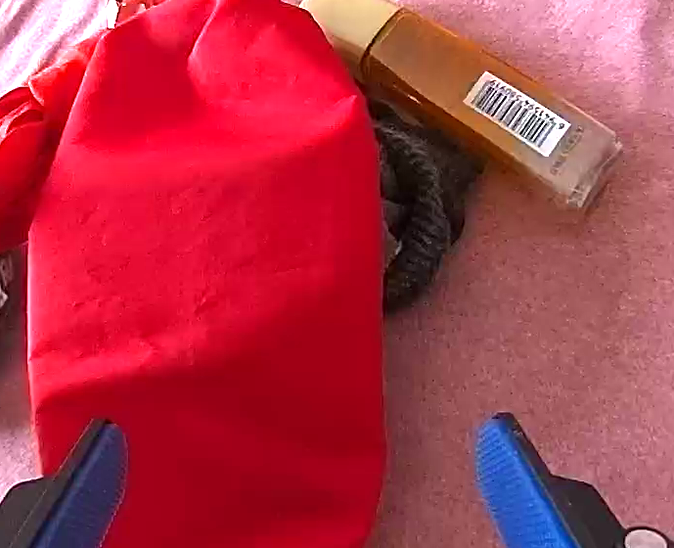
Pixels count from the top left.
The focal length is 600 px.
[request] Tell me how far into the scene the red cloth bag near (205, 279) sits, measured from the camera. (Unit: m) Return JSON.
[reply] {"answer_m": 0.150}
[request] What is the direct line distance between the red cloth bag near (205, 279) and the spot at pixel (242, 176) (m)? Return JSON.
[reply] {"answer_m": 0.028}
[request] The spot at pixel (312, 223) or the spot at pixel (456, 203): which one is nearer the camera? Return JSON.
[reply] {"answer": "spot at pixel (312, 223)"}
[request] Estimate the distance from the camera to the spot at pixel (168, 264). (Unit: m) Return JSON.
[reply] {"answer_m": 0.152}
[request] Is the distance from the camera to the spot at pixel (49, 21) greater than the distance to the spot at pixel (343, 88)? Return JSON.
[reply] {"answer": true}
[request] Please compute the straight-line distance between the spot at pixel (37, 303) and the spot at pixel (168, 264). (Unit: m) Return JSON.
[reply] {"answer_m": 0.042}
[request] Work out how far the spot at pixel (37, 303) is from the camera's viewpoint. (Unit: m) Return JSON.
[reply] {"answer_m": 0.154}
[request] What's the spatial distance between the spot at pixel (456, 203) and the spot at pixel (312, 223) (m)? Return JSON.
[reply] {"answer_m": 0.057}
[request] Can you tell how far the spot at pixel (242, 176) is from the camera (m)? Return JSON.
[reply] {"answer_m": 0.154}
